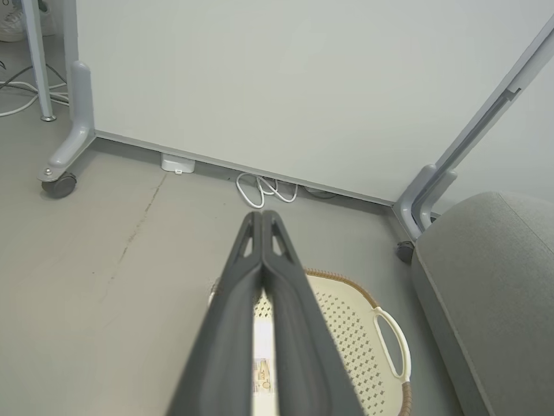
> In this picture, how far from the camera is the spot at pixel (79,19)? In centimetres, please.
53.0 cm
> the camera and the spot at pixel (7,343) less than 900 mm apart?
Yes
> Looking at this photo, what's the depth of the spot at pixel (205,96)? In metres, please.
0.652 m
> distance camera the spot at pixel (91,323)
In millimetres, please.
456 mm
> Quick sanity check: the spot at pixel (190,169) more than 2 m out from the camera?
No
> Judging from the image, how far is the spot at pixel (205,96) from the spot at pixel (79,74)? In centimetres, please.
27.9 cm
